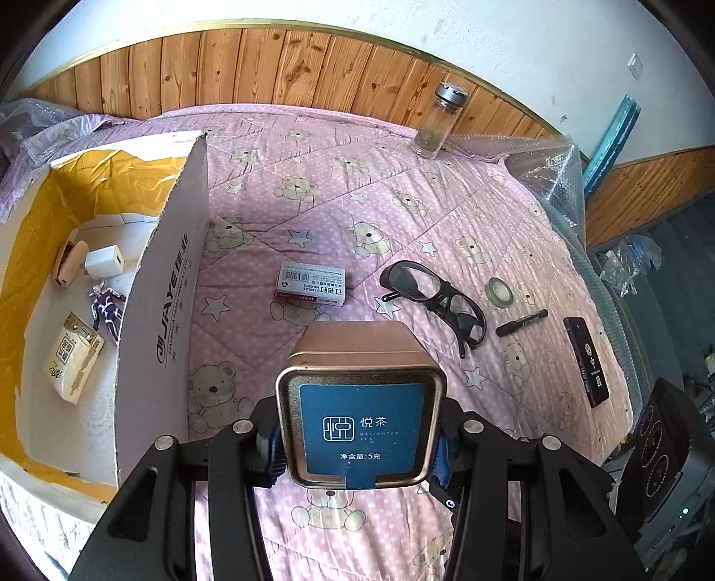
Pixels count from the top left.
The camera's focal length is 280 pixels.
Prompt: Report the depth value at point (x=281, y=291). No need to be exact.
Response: roughly 26 centimetres

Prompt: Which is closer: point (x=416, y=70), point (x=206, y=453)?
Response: point (x=206, y=453)

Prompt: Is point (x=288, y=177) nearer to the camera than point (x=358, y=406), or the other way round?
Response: point (x=358, y=406)

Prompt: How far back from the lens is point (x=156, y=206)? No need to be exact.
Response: roughly 25 centimetres

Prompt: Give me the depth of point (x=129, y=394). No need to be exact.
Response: roughly 9 centimetres

